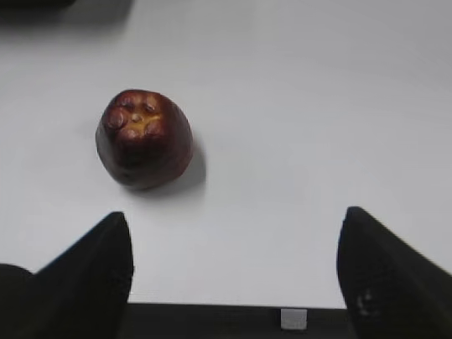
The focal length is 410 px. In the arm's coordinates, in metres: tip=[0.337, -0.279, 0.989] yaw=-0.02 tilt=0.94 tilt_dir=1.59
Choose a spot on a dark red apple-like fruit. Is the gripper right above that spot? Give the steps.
Dark red apple-like fruit: pixel (144, 142)
Spot straight below the gripper: (249, 328)
Gap right in the image: about -0.062 m
Gap up in the image: about 0.101 m
Image right, in the arm's axes = (cos(yaw), sin(yaw)) = (cos(-0.02), sin(-0.02)) = (1.000, -0.020)
Image up, in the arm's axes = (-sin(yaw), cos(yaw)) = (0.020, 1.000)
Move = gap right * image right + gap up * image up = -0.062 * (1.000, -0.020) + 0.101 * (0.020, 1.000) = (-0.060, 0.102) m
New position = tip + move = (0.337, -0.279) + (-0.060, 0.102) = (0.277, -0.177) m
Length of the move = sqrt((-0.060)^2 + 0.102^2) = 0.118 m
Lined up (within 0.02 m)? 0.118 >= 0.02, so no
